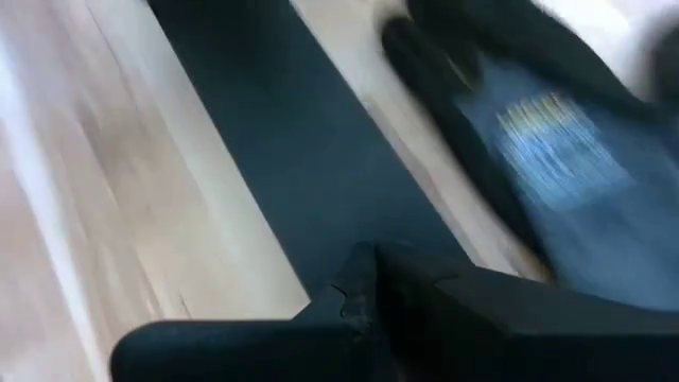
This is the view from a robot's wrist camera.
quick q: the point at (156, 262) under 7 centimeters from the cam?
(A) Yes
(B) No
B
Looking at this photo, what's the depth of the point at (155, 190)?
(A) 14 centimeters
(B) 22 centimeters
A
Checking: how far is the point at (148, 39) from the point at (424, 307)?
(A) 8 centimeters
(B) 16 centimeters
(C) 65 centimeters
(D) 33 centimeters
B
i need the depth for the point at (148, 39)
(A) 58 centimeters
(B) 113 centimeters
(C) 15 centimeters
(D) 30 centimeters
C
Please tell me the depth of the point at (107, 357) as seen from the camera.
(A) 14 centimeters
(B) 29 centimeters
A
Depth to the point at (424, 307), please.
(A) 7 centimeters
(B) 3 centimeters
A
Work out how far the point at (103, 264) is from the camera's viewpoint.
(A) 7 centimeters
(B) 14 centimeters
B
